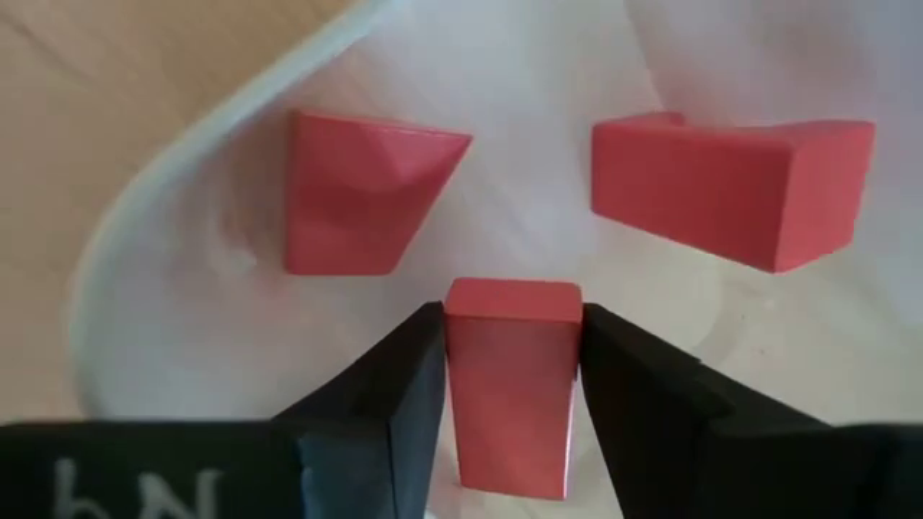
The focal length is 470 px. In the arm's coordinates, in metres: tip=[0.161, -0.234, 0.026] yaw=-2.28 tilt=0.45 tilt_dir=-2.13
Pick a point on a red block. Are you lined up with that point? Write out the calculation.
Red block: pixel (744, 192)
Where the gripper would land: (504, 339)
Gap right in the picture ~ 0.044 m
Gap up in the picture ~ 0.035 m
Picture right, in the arm's axes = (cos(yaw), sin(yaw)) = (cos(-2.28), sin(-2.28)) = (-0.651, -0.759)
Picture up, in the arm's axes = (-sin(yaw), cos(yaw)) = (0.759, -0.651)
Move = gap right * picture right + gap up * picture up = 0.044 * (-0.651, -0.759) + 0.035 * (0.759, -0.651) = (-0.002, -0.056) m
New position = tip + move = (0.161, -0.234) + (-0.002, -0.056) = (0.159, -0.290) m
Distance to move = sqrt((-0.002)**2 + (-0.056)**2) = 0.056 m
Lined up (within 0.02 m)? 0.056 >= 0.02, so no
